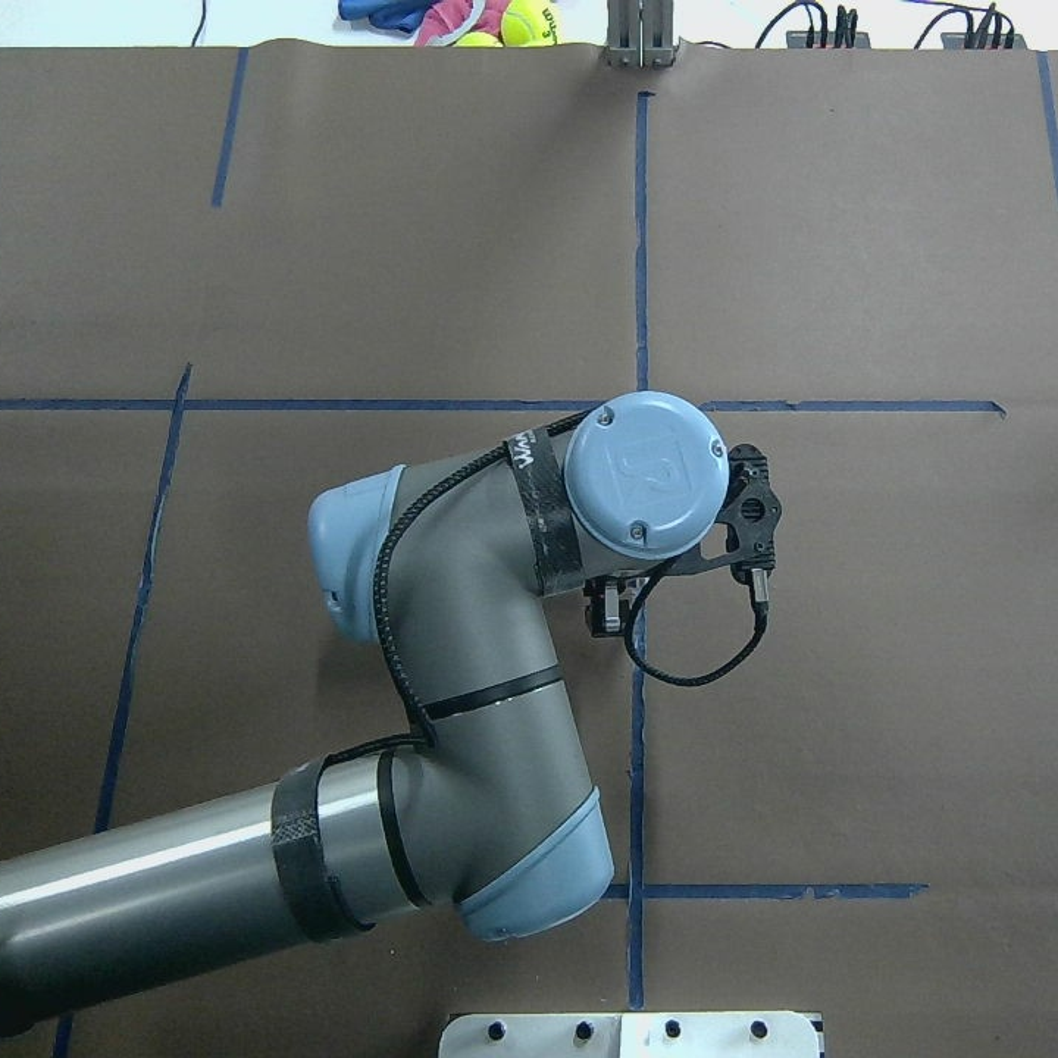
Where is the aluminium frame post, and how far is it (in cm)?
(639, 33), 99.2 cm
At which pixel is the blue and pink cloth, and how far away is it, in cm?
(437, 24), 116.5 cm
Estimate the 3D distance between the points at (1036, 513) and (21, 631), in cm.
83.2
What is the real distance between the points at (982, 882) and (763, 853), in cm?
16.4
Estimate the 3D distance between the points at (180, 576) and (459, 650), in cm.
49.1
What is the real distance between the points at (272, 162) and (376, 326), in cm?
20.9
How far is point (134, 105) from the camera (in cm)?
101.2
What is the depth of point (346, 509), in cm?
45.5
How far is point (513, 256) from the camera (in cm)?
94.8
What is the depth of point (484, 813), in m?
0.451
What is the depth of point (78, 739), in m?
0.790
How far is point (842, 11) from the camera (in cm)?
112.8
